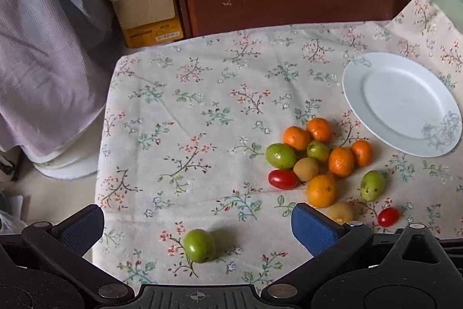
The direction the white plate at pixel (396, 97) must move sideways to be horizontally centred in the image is left.
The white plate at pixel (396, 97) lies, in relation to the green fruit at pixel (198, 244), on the right side of it in the image.
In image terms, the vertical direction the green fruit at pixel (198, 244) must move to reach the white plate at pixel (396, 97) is up.
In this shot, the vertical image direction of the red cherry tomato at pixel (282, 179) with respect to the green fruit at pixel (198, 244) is up.
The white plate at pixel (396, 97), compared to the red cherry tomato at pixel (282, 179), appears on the right side in the image.
